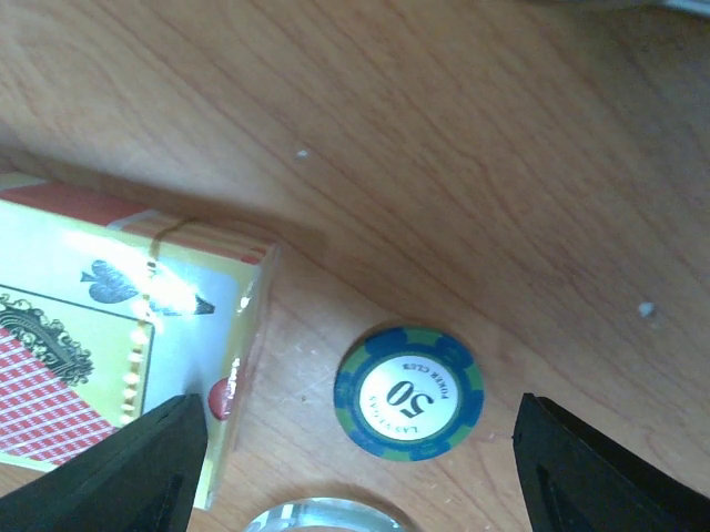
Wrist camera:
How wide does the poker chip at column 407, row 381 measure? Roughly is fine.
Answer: Around 4 cm
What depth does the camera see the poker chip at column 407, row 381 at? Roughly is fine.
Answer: Around 11 cm
